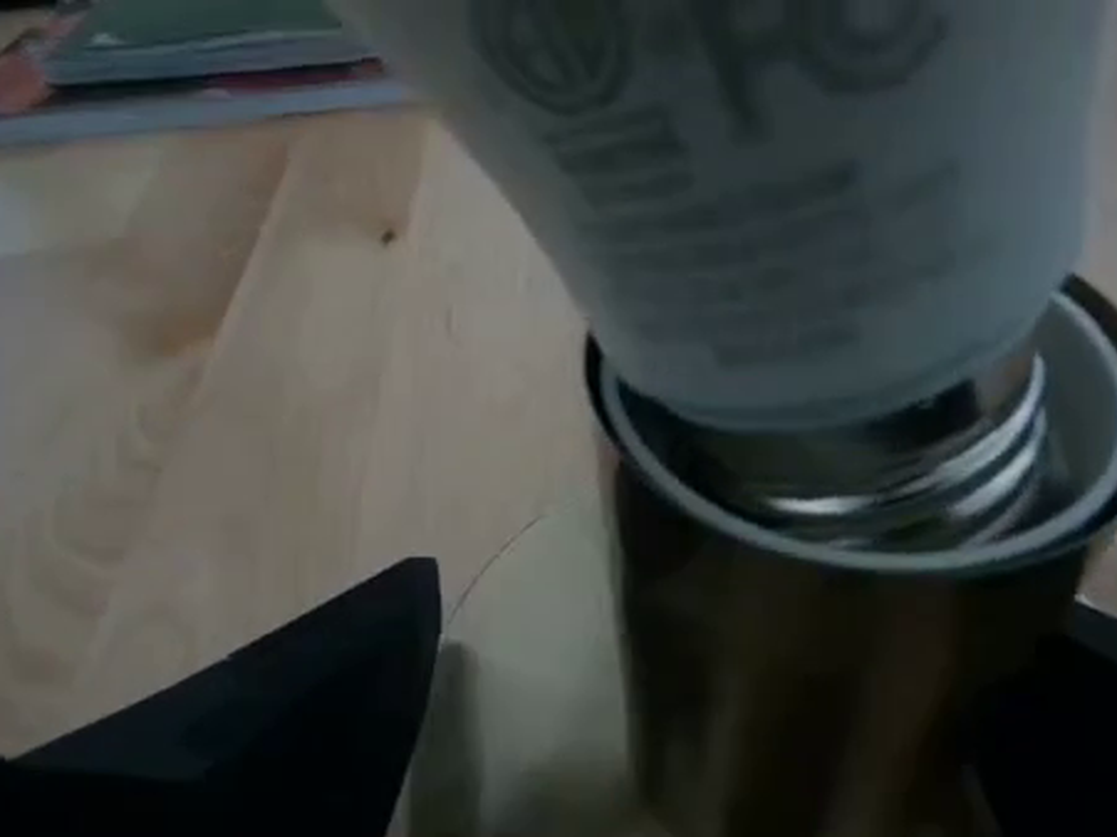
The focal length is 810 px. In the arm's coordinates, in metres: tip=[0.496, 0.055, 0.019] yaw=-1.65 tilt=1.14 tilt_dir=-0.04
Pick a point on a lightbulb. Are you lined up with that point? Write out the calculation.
Lightbulb: pixel (801, 172)
Going straight down, the gripper lands at: (687, 680)
Gap right in the image ~ 0.006 m
Gap up in the image ~ -0.020 m (measured in the arm's xy plane; from this camera angle, the point appears above the landing spot)
Image right, in the arm's axes = (cos(yaw), sin(yaw)) = (cos(-1.65), sin(-1.65)) = (-0.079, -0.997)
Image up, in the arm's axes = (-sin(yaw), cos(yaw)) = (0.997, -0.079)
Move = gap right * image right + gap up * image up = 0.006 * (-0.079, -0.997) + (-0.020) * (0.997, -0.079) = (-0.020, -0.004) m
Target = tip + move = (0.496, 0.055) + (-0.020, -0.004) = (0.476, 0.051) m
Distance to move = sqrt((-0.020)**2 + (-0.004)**2) = 0.02040 m
Lined up (within 0.02 m)? 0.02040 >= 0.02, so no
